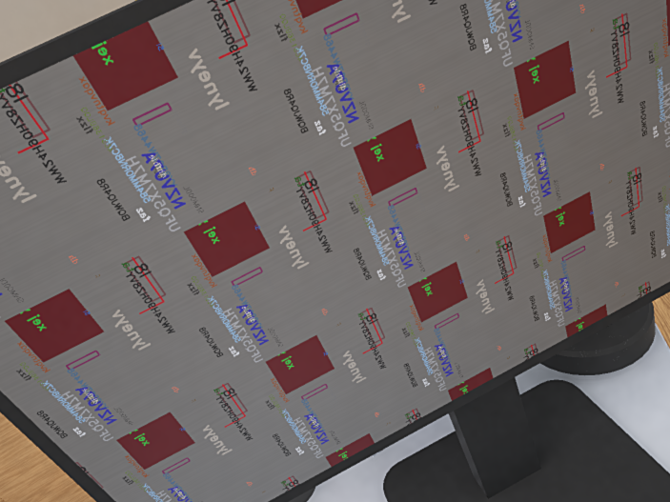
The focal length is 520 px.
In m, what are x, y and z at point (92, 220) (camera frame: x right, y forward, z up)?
(-0.118, 0.256, 0.015)

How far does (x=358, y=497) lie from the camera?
0.527m

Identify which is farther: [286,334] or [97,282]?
[286,334]

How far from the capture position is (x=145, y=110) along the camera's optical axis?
0.242 metres

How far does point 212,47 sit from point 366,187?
0.353 feet

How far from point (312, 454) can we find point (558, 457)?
246 mm

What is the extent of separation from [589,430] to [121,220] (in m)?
0.446

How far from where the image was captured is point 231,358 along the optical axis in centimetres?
31.4

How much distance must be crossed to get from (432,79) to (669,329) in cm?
133.9

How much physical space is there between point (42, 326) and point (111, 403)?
0.204 feet

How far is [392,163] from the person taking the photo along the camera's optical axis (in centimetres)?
29.0

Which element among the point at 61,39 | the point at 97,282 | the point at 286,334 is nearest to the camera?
the point at 61,39

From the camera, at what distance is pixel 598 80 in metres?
0.306

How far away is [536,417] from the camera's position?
51.4 centimetres

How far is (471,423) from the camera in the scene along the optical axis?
0.418m

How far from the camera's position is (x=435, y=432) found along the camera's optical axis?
555mm

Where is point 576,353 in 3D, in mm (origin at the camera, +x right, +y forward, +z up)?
(242, 528, -103)

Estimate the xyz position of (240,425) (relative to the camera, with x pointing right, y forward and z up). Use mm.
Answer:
(-61, 338, -112)

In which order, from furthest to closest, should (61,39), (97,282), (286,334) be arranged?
(286,334), (97,282), (61,39)

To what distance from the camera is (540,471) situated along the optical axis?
1.543 ft

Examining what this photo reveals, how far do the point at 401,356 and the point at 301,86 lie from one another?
190 millimetres
